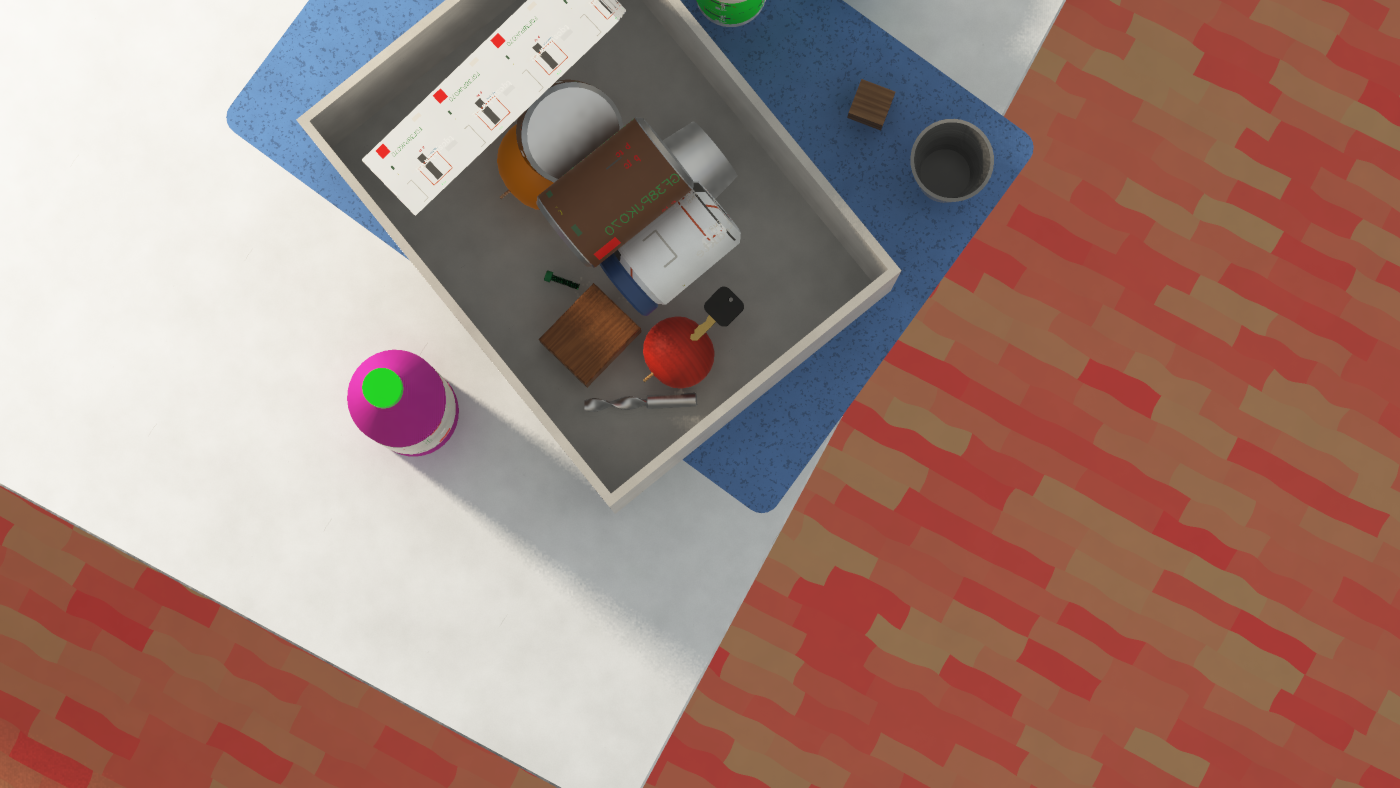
Which is nearer to us in this shot, the can at (x=614, y=192) or the spot at pixel (x=1183, y=338)? the can at (x=614, y=192)
please estimate depth for the key at (x=719, y=311)
Give it in cm. No need to be exact. 298 cm
distance camera the block at (x=590, y=335)
Give it in cm. No need to be exact. 301 cm
How far into the scene is the bottle at (x=402, y=403), counting from the camera in cm? No need to be exact. 279 cm
How far are the key at (x=719, y=311) and the spot at pixel (x=1058, y=737) from each other in cm? No need to be exact. 110 cm
How much more distant than the spot at pixel (x=695, y=81) is the spot at pixel (x=891, y=672) in cm? No need to be exact. 87 cm
Estimate depth: the spot at pixel (x=745, y=148). Give it in cm. No need to be exact. 305 cm
is the spot at pixel (x=800, y=202) further away than 410 cm from cam no
